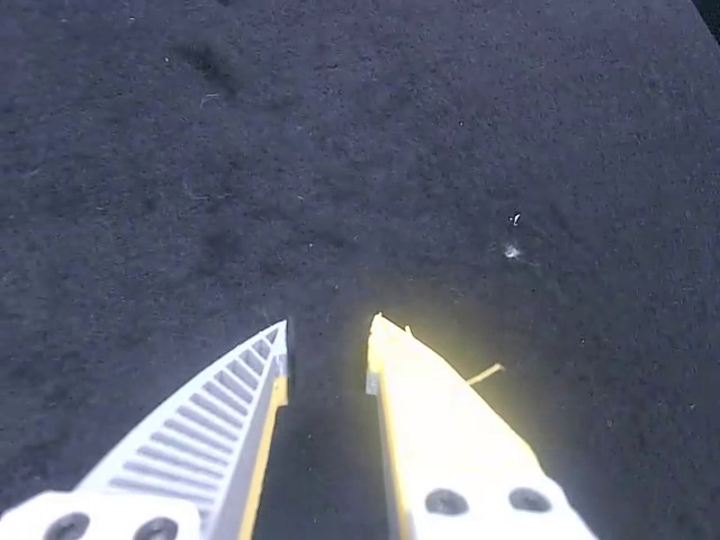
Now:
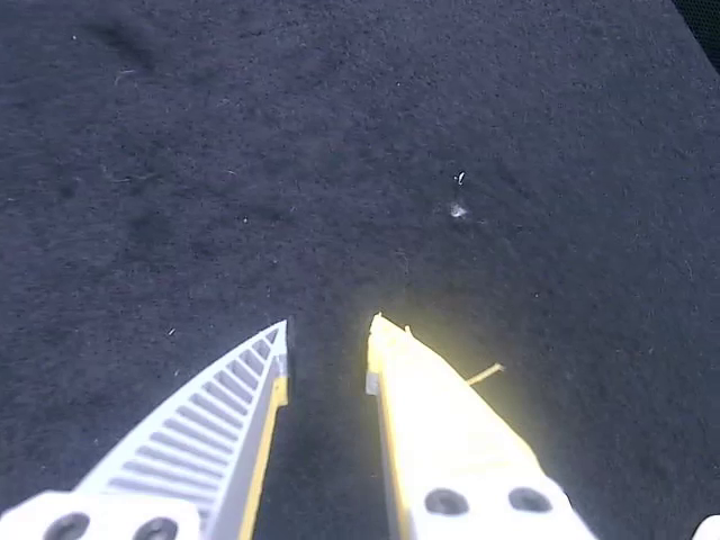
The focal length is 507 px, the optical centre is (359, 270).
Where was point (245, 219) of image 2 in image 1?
[311, 244]
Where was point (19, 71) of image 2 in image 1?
[114, 87]
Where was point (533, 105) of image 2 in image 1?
[589, 152]
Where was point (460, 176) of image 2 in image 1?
[516, 217]
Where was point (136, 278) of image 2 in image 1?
[207, 292]
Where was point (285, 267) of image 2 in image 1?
[344, 293]
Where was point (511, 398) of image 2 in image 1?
[553, 443]
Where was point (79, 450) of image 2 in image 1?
hidden
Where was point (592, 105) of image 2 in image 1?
[645, 156]
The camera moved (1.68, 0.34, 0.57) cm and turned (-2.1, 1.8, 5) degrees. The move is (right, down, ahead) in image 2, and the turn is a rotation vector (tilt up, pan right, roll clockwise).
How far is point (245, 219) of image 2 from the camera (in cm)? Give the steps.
In image 1: (311, 244)
Lens distortion: small
With the camera's turn undone = (311, 244) rotated by (2.1, -1.8, -5) degrees = (292, 230)
Shift in x = 292 - 245 = 47 px
Pixels from centre = 292 - 359 = -67 px
Depth = (focal length * move right - pixels from centre * move ahead) / shift = (507 * 1.68 - (-67) * 0.57) / 47 = (851.76 - (-38.19)) / 47 = 889.95 / 47 = 18.9 cm
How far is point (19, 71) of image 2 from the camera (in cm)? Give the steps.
In image 1: (114, 87)
Lens distortion: small
With the camera's turn undone = (114, 87) rotated by (2.1, -1.8, -5) degrees = (74, 86)
Shift in x = 74 - 19 = 55 px
Pixels from centre = 74 - 359 = -285 px
Depth = (focal length * move right - pixels from centre * move ahead) / shift = (507 * 1.68 - (-285) * 0.57) / 55 = (851.76 - (-162.45)) / 55 = 1014.21 / 55 = 18.4 cm
